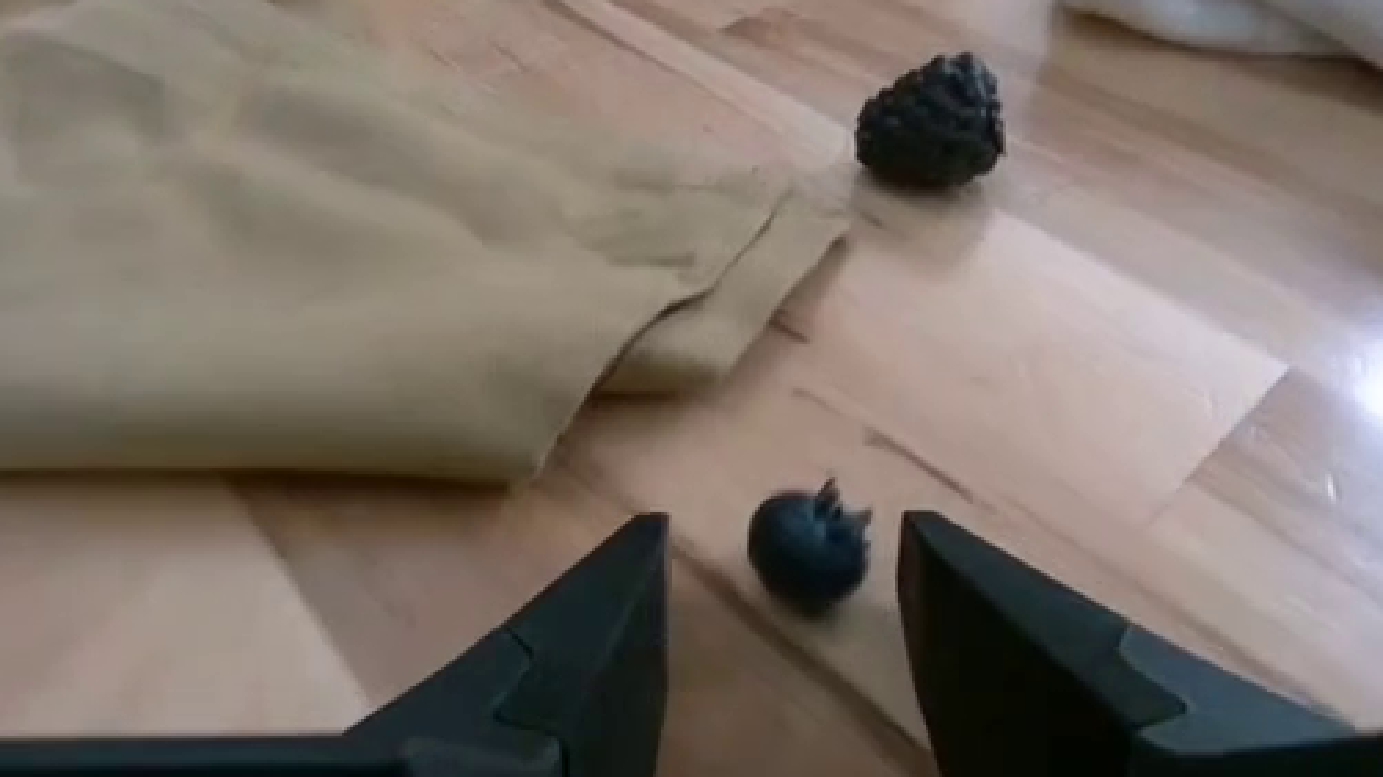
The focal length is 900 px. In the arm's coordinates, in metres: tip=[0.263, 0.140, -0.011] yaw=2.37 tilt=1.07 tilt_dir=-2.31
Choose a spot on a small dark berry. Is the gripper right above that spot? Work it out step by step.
Small dark berry: pixel (805, 546)
Going straight down, the gripper lands at: (799, 548)
Offset right in the image ≈ 0.001 m
Offset up in the image ≈ -0.001 m
Image right, in the arm's axes = (cos(yaw), sin(yaw)) = (cos(2.37), sin(2.37)) = (-0.717, 0.697)
Image up, in the arm's axes = (-sin(yaw), cos(yaw)) = (-0.697, -0.717)
Move = offset right × image right + offset up × image up = 0.001 × (-0.717, 0.697) + (-0.001) × (-0.697, -0.717) = (0.000, 0.001) m
Goal = tip + move = (0.263, 0.140) + (0.000, 0.001) = (0.263, 0.141) m
Distance to move = √(0.000² + 0.001²) = 0.001 m
Lined up (within 0.02 m)? 0.001 < 0.02, so yes
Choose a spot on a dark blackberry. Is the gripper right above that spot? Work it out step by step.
Dark blackberry: pixel (929, 119)
Going straight down, the gripper lands at: (799, 548)
Offset right in the image ≈ 0.028 m
Offset up in the image ≈ 0.084 m
Image right, in the arm's axes = (cos(yaw), sin(yaw)) = (cos(2.37), sin(2.37)) = (-0.717, 0.697)
Image up, in the arm's axes = (-sin(yaw), cos(yaw)) = (-0.697, -0.717)
Move = offset right × image right + offset up × image up = 0.028 × (-0.717, 0.697) + 0.084 × (-0.697, -0.717) = (-0.079, -0.041) m
Goal = tip + move = (0.263, 0.140) + (-0.079, -0.041) = (0.184, 0.099) m
Distance to move = √((-0.079)² + (-0.041)²) = 0.089 m
Lined up (within 0.02 m)? 0.089 ≥ 0.02, so no
